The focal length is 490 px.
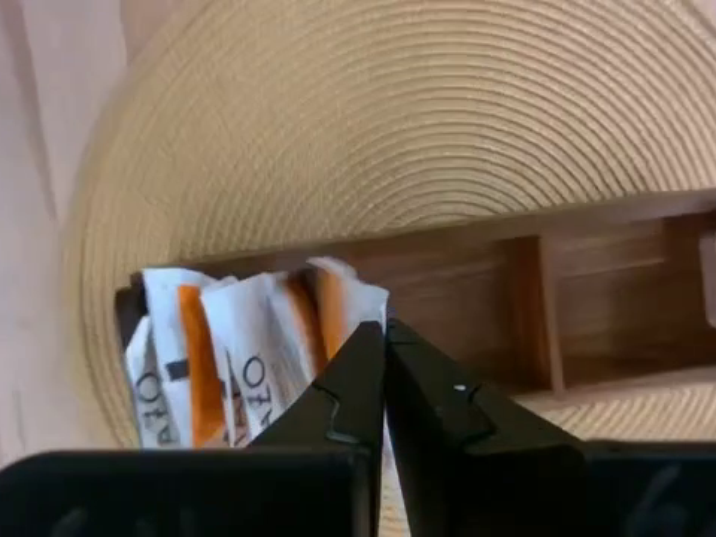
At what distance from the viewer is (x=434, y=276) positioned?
0.761 ft

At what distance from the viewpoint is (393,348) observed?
90 mm

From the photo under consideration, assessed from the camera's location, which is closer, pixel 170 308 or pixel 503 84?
pixel 170 308

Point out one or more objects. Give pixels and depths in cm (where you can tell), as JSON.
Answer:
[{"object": "orange-and-white tea sachet", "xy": [336, 299]}, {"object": "long brown box", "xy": [572, 305], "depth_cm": 23.5}]

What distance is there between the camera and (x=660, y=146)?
240 mm

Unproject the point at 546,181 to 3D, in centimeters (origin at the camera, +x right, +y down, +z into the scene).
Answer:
(9.2, -4.3, 23.9)

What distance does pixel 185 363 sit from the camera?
157mm

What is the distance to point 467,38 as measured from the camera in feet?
0.76

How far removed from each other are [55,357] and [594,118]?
288 millimetres

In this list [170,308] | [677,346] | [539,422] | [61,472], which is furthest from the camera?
[677,346]

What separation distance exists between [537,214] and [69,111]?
215 mm

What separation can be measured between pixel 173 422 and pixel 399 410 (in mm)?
101

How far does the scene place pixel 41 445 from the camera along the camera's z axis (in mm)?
237

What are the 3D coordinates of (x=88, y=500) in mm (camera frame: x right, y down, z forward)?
(-20, 17, 36)

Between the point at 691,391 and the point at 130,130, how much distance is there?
1.016 feet

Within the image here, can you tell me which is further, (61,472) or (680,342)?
(680,342)

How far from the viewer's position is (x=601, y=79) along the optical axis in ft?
0.77

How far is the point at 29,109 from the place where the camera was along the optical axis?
0.22 meters
